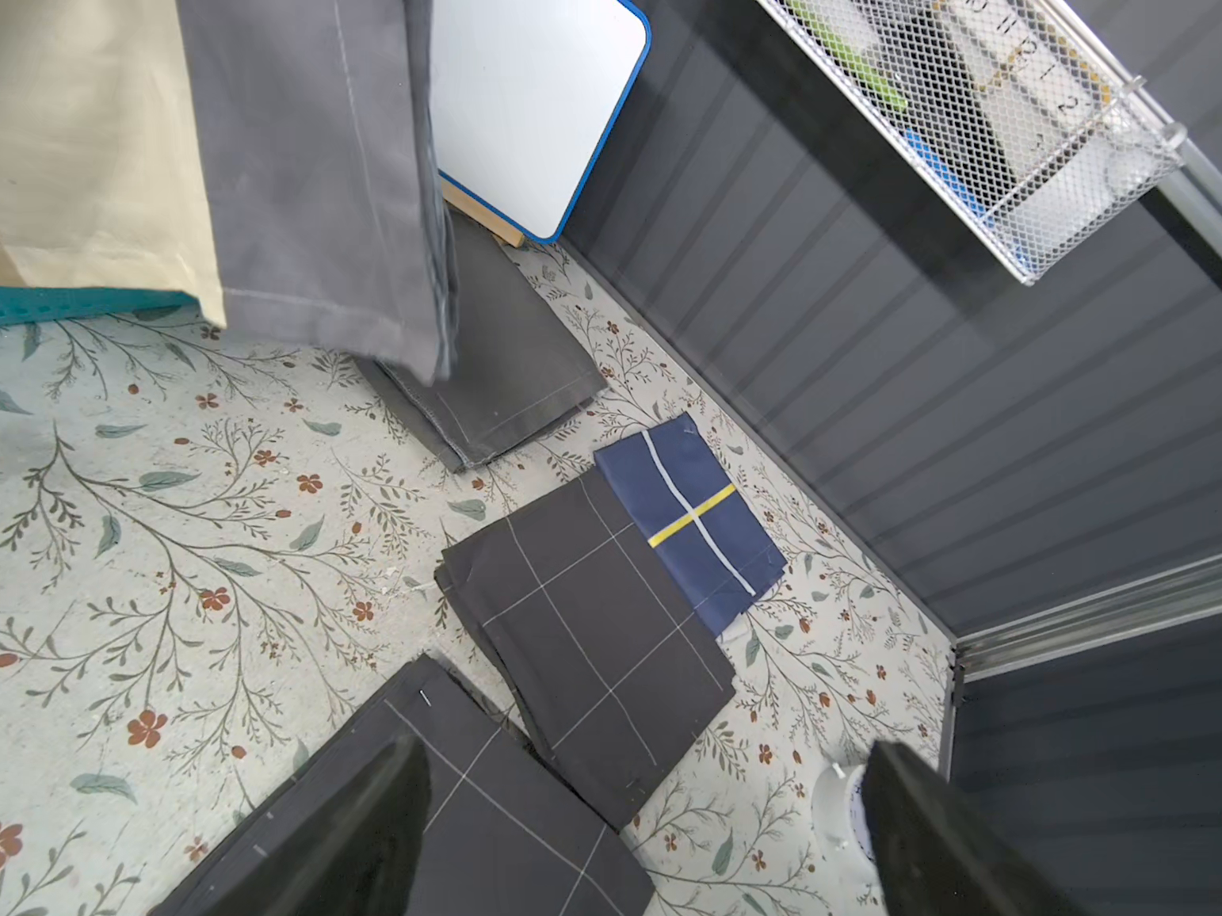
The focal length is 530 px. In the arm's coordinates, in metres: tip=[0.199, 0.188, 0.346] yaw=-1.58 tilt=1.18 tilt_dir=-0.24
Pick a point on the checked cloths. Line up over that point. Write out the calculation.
Checked cloths: at (599, 627)
Going straight down, the gripper lands at: (394, 866)
Offset right in the image ≈ 0.117 m
Offset up in the image ≈ 0.159 m
Image right, in the arm's axes = (cos(yaw), sin(yaw)) = (cos(-1.58), sin(-1.58)) = (-0.009, -1.000)
Image up, in the arm's axes = (-sin(yaw), cos(yaw)) = (1.000, -0.009)
Move = offset right × image right + offset up × image up = 0.117 × (-0.009, -1.000) + 0.159 × (1.000, -0.009) = (0.158, -0.118) m
Goal = tip + move = (0.199, 0.188) + (0.158, -0.118) = (0.357, 0.070) m
Length of the move = √(0.158² + (-0.118)²) = 0.197 m
Lined up before moving (within 0.02 m)? 0.197 ≥ 0.02, so no
